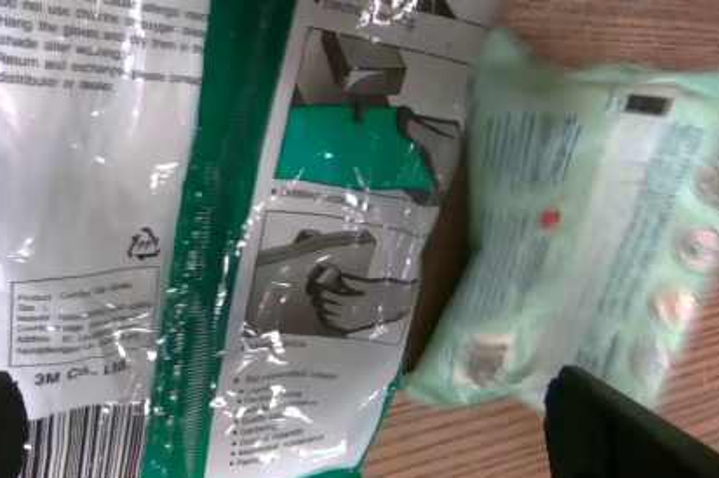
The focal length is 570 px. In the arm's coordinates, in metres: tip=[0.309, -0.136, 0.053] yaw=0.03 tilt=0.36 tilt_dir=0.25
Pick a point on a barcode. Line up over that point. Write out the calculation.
Barcode: pixel (82, 451)
Spot straight below the gripper: (207, 260)
Gap right in the picture ~ -0.036 m
Gap up in the picture ~ -0.048 m
Picture right, in the arm's axes = (cos(yaw), sin(yaw)) = (cos(0.03), sin(0.03)) = (1.000, 0.030)
Picture up, in the arm's axes = (-sin(yaw), cos(yaw)) = (-0.030, 1.000)
Move = gap right * picture right + gap up * picture up = -0.036 * (1.000, 0.030) + (-0.048) * (-0.030, 1.000) = (-0.035, -0.049) m
New position = tip + move = (0.309, -0.136) + (-0.035, -0.049) = (0.274, -0.185) m
Distance to move = sqrt((-0.035)**2 + (-0.049)**2) = 0.060 m
Lined up before the move (within 0.02 m)? 0.060 >= 0.02, so no
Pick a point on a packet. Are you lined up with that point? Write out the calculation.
Packet: pixel (345, 35)
Spot straight below the gripper: (207, 260)
Gap right in the picture ~ 0.034 m
Gap up in the picture ~ 0.054 m
Picture right, in the arm's axes = (cos(yaw), sin(yaw)) = (cos(0.03), sin(0.03)) = (1.000, 0.030)
Picture up, in the arm's axes = (-sin(yaw), cos(yaw)) = (-0.030, 1.000)
Move = gap right * picture right + gap up * picture up = 0.034 * (1.000, 0.030) + 0.054 * (-0.030, 1.000) = (0.032, 0.055) m
New position = tip + move = (0.309, -0.136) + (0.032, 0.055) = (0.341, -0.081) m
Distance to move = sqrt(0.032**2 + 0.055**2) = 0.064 m
Lined up (within 0.02 m)? 0.064 >= 0.02, so no
